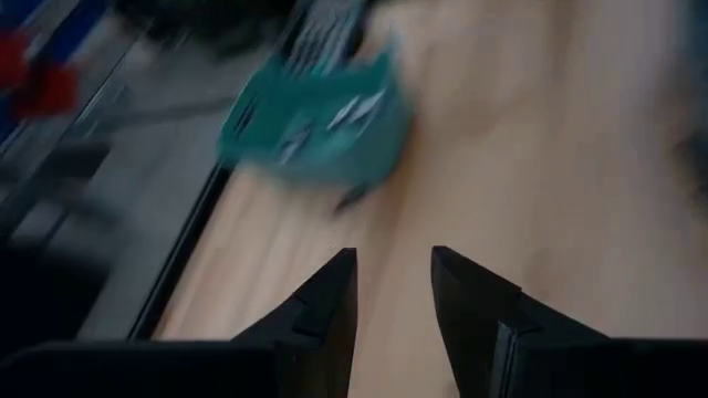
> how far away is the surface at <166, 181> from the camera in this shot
235.0 cm.
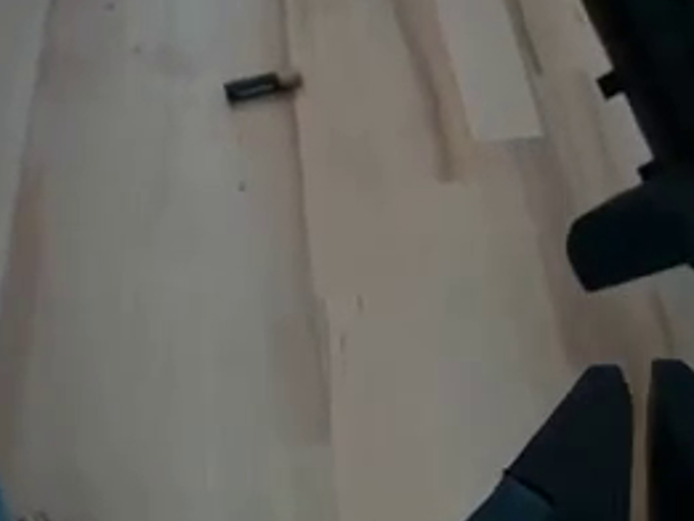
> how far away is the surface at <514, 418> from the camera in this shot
37.5 cm.
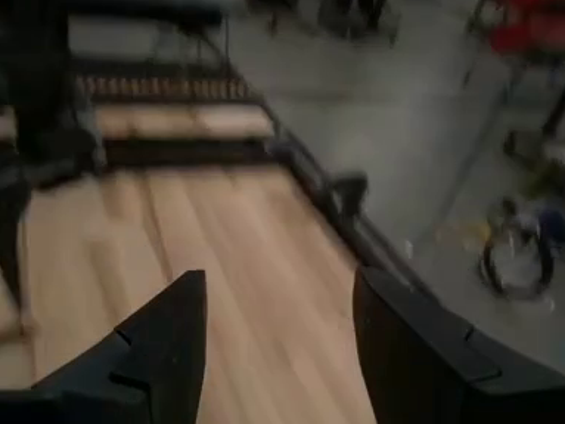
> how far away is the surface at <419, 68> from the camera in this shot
426.3 cm.
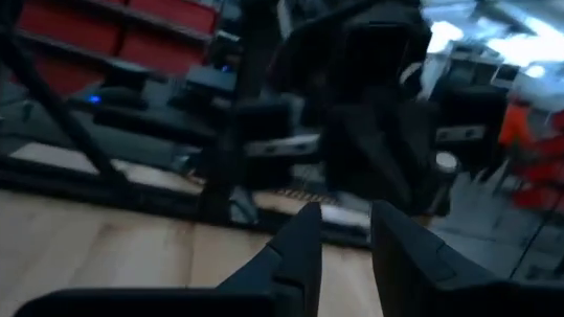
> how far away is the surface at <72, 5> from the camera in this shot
216.2 cm.
